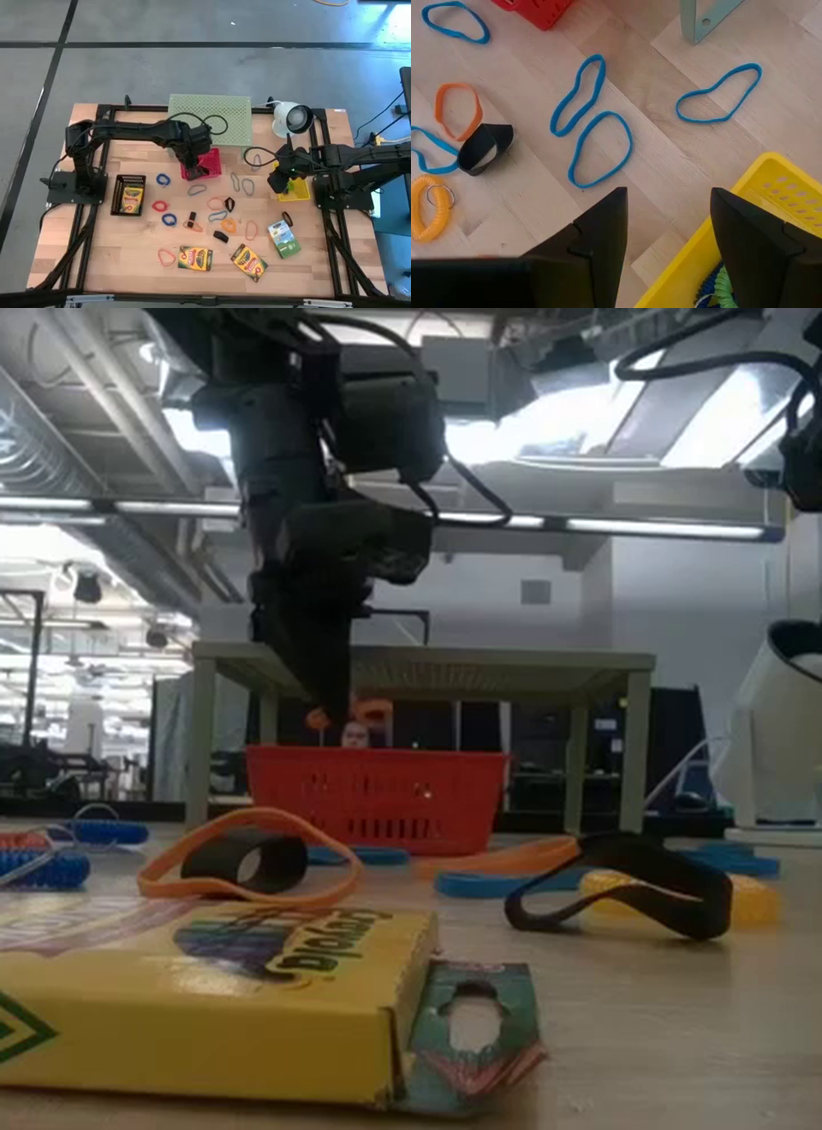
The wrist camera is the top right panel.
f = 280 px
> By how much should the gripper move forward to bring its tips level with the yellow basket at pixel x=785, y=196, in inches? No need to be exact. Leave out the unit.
3
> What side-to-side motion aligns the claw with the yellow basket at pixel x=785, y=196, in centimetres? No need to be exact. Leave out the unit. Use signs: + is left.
-8
